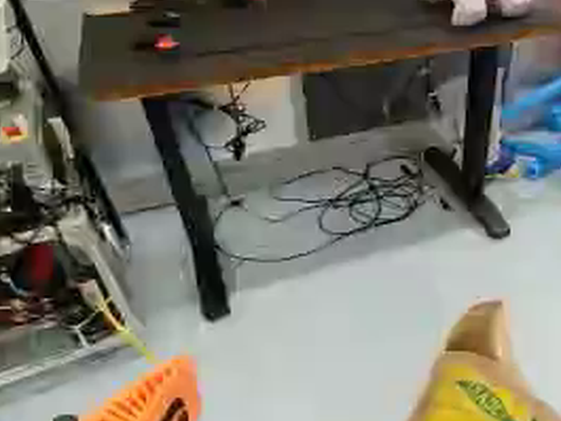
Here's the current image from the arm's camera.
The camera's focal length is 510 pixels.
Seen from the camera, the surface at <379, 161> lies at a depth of 6.5 feet.
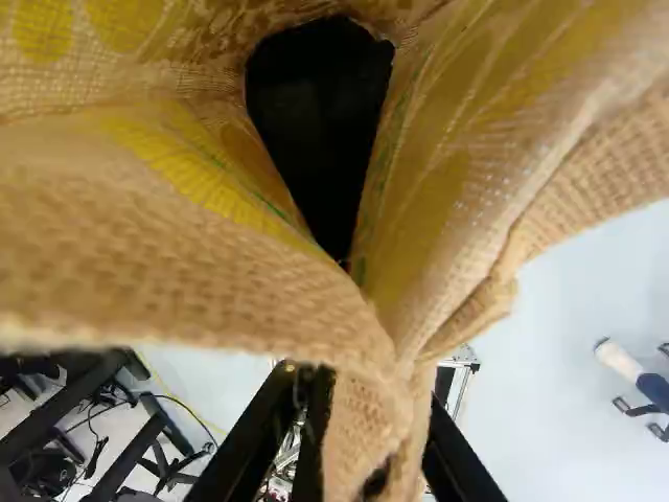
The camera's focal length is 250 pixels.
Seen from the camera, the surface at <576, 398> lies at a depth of 4.2 feet.
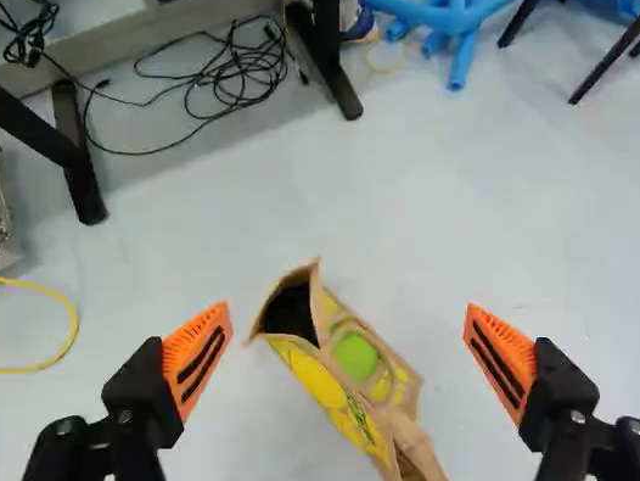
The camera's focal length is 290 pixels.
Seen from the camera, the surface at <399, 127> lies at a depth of 3.3 feet.
